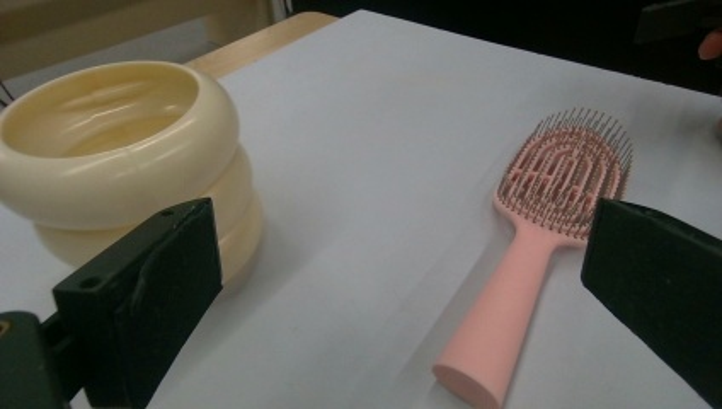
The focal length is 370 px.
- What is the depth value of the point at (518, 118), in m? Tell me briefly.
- The point at (518, 118) sits 0.330 m from the camera.
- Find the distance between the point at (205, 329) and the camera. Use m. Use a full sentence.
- From the lens, the point at (205, 329) is about 0.195 m away.
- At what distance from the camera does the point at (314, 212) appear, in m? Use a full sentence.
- The estimated depth of the point at (314, 212) from the camera is 0.254 m.
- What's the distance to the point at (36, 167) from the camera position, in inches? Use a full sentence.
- The distance between the lens and the point at (36, 167) is 5.3 in.
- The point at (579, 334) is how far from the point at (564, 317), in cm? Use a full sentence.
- From the point at (564, 317) to the point at (579, 334) it is 1.1 cm.
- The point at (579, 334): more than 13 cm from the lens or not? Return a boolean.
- True
